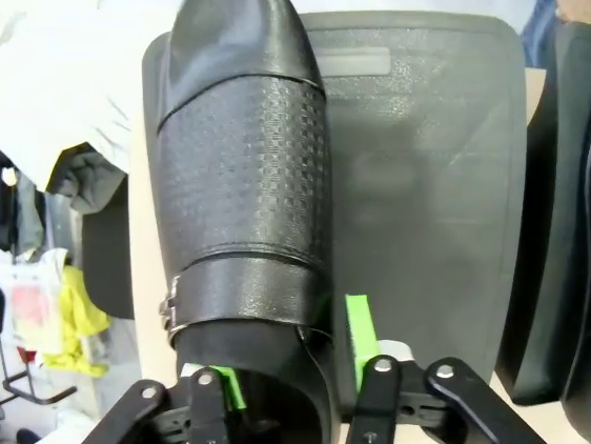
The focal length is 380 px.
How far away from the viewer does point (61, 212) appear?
4.201 feet

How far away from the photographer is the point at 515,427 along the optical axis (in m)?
0.072

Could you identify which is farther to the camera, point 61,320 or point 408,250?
point 61,320

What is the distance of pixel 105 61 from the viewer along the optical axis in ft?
1.767

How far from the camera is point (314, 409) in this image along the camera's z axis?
0.124 meters

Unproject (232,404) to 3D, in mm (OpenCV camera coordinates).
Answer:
(-19, 56, 107)

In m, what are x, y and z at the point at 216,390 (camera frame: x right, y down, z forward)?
(-0.022, 0.046, 0.096)

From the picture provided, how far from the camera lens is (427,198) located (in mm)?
192

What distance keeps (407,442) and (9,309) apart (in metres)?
1.587

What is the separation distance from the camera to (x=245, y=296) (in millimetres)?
129

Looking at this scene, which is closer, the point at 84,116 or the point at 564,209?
the point at 564,209

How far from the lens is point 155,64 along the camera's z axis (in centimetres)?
19.3

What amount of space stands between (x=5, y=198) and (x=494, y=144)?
161.6 cm

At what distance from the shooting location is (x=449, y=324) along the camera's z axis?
0.209 m

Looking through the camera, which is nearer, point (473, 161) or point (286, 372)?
point (286, 372)

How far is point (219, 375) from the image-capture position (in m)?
0.102

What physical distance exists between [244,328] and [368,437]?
0.059 meters

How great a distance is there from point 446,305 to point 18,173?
1.584 metres

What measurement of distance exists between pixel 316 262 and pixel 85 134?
711mm

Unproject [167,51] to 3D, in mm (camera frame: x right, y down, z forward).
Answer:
(-68, -91, 181)

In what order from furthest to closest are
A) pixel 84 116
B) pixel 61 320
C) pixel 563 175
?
pixel 61 320 > pixel 84 116 > pixel 563 175

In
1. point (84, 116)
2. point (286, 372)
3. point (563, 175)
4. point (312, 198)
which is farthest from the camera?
point (84, 116)

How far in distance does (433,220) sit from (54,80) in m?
0.668
